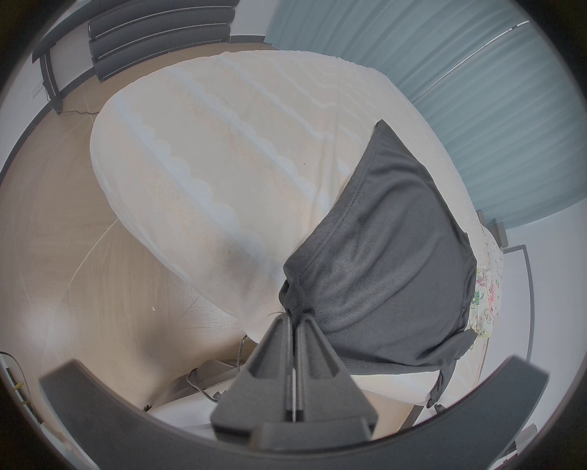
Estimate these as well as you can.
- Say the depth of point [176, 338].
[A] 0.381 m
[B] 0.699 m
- A
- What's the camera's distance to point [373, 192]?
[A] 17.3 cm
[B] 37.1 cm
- A
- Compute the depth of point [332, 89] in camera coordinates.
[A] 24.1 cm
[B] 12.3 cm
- A
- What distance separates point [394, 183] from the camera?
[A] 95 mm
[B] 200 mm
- B
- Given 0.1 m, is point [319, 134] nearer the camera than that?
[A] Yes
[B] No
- B
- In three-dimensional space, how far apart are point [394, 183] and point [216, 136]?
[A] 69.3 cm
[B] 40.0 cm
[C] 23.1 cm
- C
